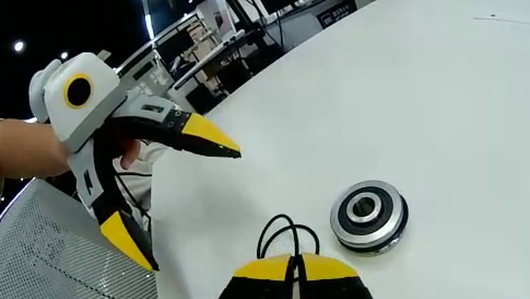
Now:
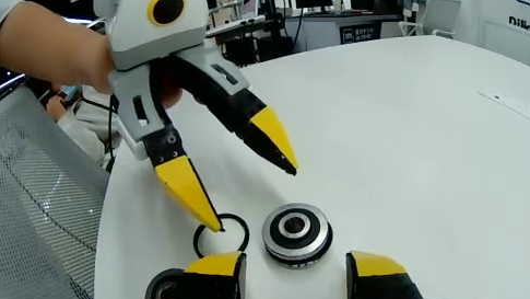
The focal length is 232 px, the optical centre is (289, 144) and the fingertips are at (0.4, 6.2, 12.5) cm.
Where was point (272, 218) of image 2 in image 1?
[338, 207]
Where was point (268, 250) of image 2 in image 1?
[341, 242]
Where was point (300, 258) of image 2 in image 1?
[380, 241]
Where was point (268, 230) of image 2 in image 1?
[336, 221]
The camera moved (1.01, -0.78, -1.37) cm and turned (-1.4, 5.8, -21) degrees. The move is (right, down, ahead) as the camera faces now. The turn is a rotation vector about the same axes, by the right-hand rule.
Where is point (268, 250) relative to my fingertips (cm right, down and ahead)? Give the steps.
Match in image 1: (341, 242)
Lens distortion: too large to triangulate
Depth ≈ 13.4 cm
Right of the camera ≈ -1.3 cm
Down from the camera ≈ 6.6 cm
From the fingertips = (right, down, depth) - fingertips = (-1.3, 6.6, 13.4) - (0.4, 6.2, 12.5) = (-1.7, 0.4, 0.9) cm
Between the fingers? maybe
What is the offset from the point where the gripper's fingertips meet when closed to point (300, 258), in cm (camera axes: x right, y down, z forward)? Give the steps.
Match in image 1: (380, 241)
Lens distortion: too large to triangulate
Depth ≈ 12.3 cm
Right of the camera ≈ 0.6 cm
Down from the camera ≈ 6.6 cm
From the fingertips = (right, down, depth) - fingertips = (0.6, 6.6, 12.3) - (0.4, 6.2, 12.5) = (0.2, 0.4, -0.2) cm
Between the fingers? yes
